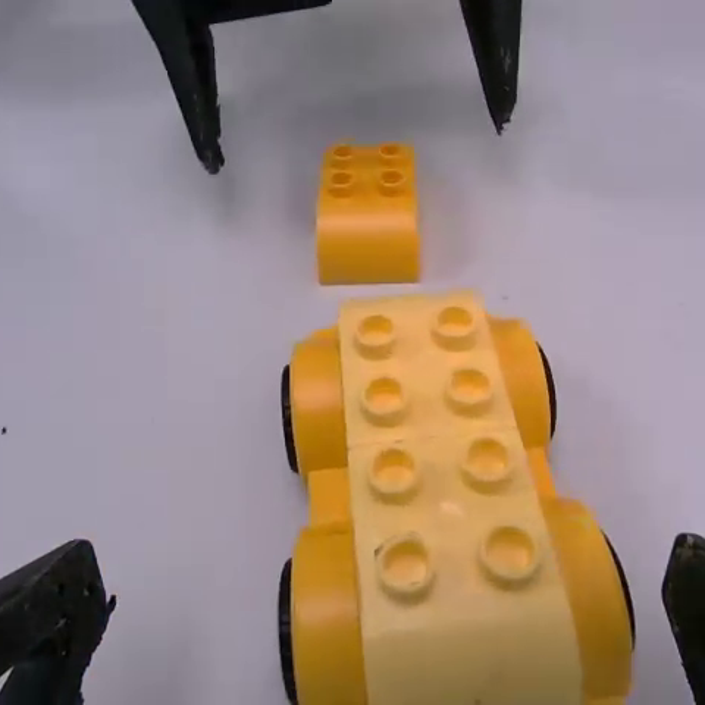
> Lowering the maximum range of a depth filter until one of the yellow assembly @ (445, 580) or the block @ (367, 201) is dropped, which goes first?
the block
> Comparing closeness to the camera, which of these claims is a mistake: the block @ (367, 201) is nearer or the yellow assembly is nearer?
the block is nearer
